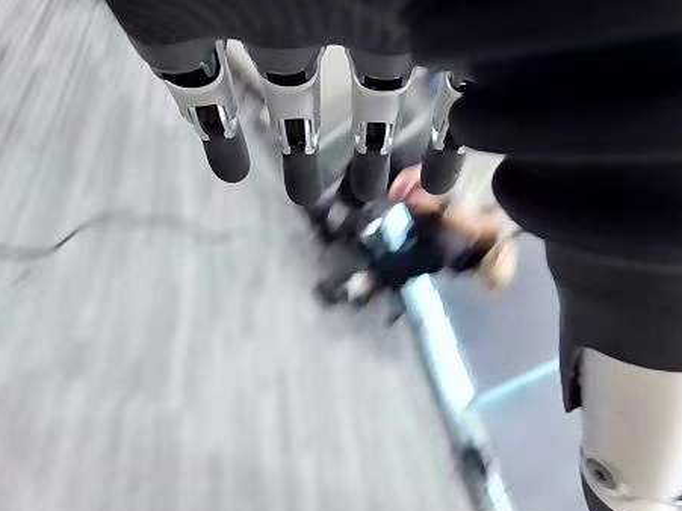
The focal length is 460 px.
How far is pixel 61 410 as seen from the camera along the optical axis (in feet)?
2.416

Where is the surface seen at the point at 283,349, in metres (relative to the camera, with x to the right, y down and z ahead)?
(-0.154, 0.261, 1.281)

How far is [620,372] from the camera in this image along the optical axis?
0.245ft

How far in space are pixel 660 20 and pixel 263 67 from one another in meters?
0.090

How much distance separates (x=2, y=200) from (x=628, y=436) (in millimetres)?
1004

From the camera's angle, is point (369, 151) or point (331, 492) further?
point (331, 492)

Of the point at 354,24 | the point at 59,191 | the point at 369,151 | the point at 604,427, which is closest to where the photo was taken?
the point at 354,24

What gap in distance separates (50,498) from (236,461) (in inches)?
13.69

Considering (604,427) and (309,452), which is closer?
(604,427)

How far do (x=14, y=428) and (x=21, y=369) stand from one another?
0.293 ft

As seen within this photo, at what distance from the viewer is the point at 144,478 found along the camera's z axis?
0.778 meters

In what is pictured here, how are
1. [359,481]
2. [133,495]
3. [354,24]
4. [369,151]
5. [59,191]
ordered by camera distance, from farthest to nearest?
1. [359,481]
2. [59,191]
3. [133,495]
4. [369,151]
5. [354,24]

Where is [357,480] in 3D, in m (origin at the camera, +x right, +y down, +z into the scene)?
(0.047, 0.604, 1.231)

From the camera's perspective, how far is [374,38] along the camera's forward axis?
0.062 meters

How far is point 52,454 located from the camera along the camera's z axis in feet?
2.269

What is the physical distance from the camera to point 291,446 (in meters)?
1.095

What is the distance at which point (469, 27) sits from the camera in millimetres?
47

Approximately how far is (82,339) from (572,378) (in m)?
0.883

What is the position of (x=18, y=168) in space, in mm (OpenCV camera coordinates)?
(-590, -161, 923)

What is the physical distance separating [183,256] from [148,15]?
1146 mm

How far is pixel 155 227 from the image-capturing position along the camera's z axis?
3.715 ft

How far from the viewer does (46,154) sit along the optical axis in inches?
39.23
